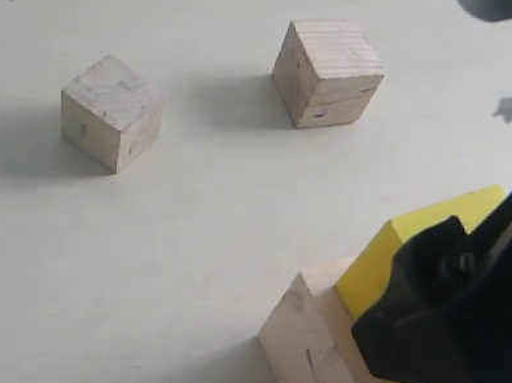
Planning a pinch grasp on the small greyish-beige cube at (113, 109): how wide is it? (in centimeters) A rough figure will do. 6 centimeters.
